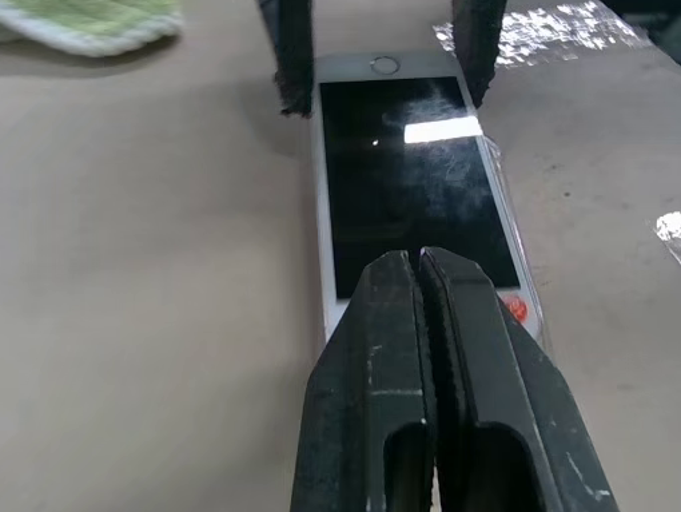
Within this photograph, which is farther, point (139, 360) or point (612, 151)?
point (612, 151)

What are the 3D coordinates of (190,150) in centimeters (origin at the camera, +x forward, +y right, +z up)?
(18.4, -5.2, 3.7)

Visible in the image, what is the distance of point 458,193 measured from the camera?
150mm

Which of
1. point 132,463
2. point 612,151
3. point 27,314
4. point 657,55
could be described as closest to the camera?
point 132,463

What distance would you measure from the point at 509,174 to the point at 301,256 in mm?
76

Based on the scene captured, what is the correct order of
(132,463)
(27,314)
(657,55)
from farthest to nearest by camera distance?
1. (657,55)
2. (27,314)
3. (132,463)

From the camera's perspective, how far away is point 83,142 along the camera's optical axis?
19.0cm

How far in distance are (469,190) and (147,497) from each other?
0.364 ft

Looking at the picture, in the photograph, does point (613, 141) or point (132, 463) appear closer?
point (132, 463)

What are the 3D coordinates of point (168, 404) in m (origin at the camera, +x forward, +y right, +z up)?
(0.127, -0.040, -0.035)

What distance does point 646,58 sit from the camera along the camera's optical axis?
21.5 centimetres

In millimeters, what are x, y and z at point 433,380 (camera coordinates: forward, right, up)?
(67, 12, -16)

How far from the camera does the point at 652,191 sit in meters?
0.17

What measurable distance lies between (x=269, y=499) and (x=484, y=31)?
0.15 meters

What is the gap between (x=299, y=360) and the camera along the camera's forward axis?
13.4 centimetres

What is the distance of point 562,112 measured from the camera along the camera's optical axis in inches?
7.68

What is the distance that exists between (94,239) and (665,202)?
0.585ft

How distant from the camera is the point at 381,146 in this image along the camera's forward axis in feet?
0.53

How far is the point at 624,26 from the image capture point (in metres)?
0.24

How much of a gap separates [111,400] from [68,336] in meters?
0.02

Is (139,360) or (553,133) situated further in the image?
(553,133)

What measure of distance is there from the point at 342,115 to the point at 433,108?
0.03 meters

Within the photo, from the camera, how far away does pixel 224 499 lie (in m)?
0.11
